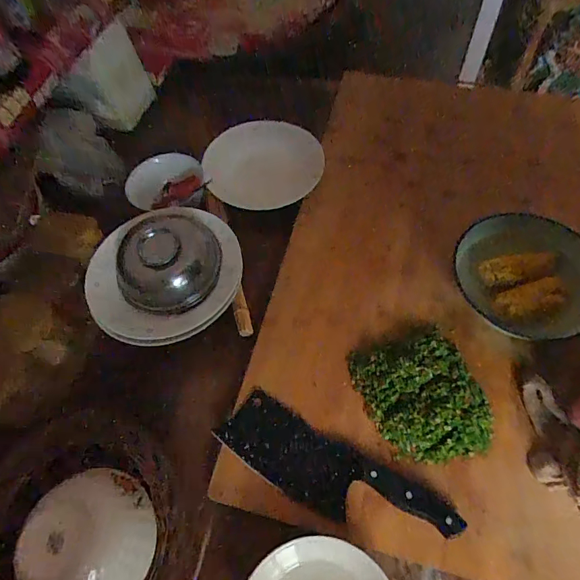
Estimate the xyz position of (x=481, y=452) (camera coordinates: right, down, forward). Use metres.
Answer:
(0.218, 0.186, 0.467)

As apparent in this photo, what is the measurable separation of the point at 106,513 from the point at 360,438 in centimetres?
27.8

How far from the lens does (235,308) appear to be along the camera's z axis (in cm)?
55.3

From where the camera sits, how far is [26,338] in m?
0.53

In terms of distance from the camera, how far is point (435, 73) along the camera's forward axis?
0.53 meters

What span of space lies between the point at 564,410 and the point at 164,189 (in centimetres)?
63.8

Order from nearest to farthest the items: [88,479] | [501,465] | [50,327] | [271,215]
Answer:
[88,479] < [501,465] < [50,327] < [271,215]

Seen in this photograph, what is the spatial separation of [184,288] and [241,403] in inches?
6.40

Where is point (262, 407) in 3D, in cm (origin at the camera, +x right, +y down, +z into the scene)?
(-3.4, 14.3, 49.9)

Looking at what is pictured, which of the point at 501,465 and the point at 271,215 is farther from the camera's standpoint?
the point at 271,215

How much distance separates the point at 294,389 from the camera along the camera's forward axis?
1.678 feet

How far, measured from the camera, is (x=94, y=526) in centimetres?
40.1

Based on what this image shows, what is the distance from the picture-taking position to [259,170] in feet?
2.66

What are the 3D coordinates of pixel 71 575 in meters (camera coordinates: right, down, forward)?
(-0.203, 0.266, 0.380)

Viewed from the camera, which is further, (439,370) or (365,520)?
(439,370)

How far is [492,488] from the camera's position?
18.07 inches

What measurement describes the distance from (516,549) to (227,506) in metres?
0.31

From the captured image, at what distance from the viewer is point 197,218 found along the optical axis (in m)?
0.56

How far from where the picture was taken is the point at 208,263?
0.53m

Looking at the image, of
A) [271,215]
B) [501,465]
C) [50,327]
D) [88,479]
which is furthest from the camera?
[271,215]

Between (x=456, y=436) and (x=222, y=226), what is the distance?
396 millimetres

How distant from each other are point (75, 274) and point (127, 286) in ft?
0.35

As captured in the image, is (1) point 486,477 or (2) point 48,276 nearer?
(1) point 486,477
